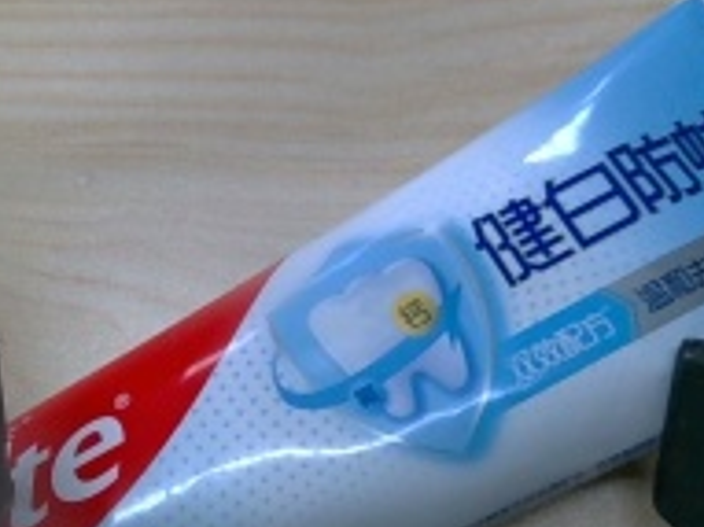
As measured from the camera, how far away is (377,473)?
0.10 m

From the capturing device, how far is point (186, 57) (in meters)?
0.15

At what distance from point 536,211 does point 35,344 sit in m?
0.08

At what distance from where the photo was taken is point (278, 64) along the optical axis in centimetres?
14.3

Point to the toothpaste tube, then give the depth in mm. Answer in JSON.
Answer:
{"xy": [440, 366], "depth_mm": 100}

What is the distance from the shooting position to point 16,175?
143 millimetres

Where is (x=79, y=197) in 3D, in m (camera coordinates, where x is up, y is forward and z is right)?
(0.012, 0.140, -0.049)

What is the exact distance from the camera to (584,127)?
0.375 feet

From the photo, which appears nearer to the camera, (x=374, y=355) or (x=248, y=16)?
(x=374, y=355)

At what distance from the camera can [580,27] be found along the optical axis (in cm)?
13.8

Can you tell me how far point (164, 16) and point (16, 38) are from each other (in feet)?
0.10

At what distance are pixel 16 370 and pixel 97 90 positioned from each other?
54mm

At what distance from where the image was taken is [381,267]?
0.344ft

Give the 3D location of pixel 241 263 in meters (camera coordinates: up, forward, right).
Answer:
(0.000, 0.132, -0.018)

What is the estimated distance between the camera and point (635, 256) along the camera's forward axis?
105 millimetres

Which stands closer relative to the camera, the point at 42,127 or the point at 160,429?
the point at 160,429

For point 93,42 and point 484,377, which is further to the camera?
point 93,42

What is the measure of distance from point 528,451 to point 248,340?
0.04 metres
